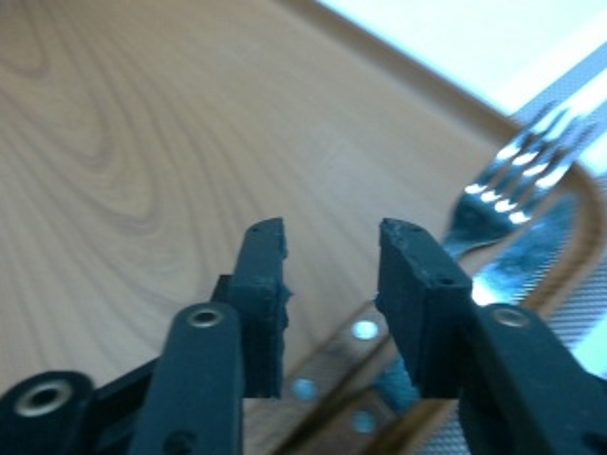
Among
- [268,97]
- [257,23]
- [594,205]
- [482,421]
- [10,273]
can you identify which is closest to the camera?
[482,421]

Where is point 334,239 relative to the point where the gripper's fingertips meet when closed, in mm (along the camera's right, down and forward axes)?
(5, -2, 50)

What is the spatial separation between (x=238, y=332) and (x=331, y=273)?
93 mm

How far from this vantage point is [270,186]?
178 mm

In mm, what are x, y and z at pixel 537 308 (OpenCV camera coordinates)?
(75, 26, 133)

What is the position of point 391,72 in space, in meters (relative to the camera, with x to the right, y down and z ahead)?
(0.044, -0.076, 0.204)

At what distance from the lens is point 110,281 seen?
0.535 ft

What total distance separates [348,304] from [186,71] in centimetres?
15.7

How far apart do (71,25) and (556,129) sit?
0.929ft

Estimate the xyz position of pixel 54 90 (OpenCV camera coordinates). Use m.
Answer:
(-0.139, -0.077, 0.226)

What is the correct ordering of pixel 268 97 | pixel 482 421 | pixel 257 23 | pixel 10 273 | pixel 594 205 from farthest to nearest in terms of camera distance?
pixel 257 23
pixel 268 97
pixel 10 273
pixel 594 205
pixel 482 421

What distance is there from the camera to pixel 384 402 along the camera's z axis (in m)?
0.124

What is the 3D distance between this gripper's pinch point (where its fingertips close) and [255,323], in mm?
43

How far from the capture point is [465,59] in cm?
21.3

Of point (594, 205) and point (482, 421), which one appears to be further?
point (594, 205)

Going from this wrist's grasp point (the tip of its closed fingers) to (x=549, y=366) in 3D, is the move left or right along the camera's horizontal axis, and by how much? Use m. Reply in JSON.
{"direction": "right", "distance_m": 0.027}

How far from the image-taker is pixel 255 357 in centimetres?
7.6

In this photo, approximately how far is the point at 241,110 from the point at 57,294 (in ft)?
0.380

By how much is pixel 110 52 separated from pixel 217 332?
0.233m

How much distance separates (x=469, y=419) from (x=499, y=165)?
126 millimetres

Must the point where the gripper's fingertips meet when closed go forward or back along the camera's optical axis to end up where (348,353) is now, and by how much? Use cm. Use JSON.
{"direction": "forward", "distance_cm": 2.5}

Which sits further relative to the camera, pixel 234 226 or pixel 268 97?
pixel 268 97

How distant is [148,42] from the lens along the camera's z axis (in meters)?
0.239

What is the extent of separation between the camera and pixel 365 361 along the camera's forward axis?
13.5 centimetres

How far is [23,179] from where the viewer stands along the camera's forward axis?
19.6 centimetres

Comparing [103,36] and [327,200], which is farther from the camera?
[103,36]

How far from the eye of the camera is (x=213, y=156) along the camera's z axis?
190 millimetres
